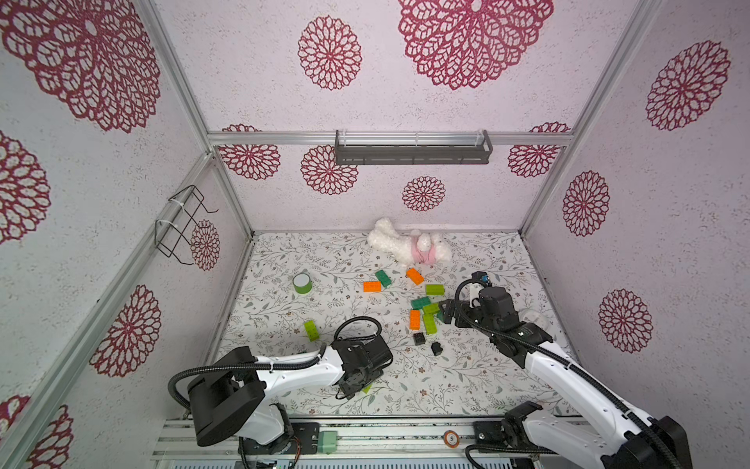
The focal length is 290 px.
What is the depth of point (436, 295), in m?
1.040
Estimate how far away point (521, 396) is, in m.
0.824
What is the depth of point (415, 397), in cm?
82.3
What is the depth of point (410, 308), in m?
1.006
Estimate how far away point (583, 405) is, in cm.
47.0
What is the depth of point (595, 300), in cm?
89.3
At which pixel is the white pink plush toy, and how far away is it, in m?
(415, 247), 1.047 m
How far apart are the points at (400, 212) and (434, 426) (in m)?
0.780
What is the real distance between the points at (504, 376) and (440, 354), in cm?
19.2
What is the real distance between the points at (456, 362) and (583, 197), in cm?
67.4
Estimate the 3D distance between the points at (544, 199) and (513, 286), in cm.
36.3
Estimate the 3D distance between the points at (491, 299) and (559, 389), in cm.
19.6
